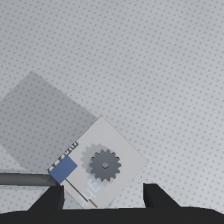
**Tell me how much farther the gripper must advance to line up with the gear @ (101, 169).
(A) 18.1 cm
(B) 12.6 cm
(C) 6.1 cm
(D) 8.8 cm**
(B)

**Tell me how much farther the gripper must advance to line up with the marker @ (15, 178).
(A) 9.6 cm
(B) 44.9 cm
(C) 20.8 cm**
(C)

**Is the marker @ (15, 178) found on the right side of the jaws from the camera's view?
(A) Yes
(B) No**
(B)

